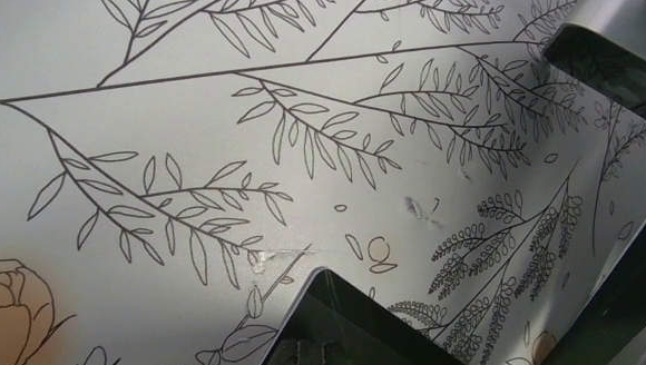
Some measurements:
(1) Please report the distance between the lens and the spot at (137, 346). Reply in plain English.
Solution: Estimated at 8.3 centimeters.
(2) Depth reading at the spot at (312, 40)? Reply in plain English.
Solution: 9.8 centimeters from the camera.
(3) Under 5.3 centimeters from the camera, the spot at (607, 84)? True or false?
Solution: false
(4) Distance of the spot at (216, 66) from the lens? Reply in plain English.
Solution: 8.9 centimeters from the camera.
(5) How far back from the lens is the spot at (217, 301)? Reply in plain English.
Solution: About 9.0 centimeters from the camera.
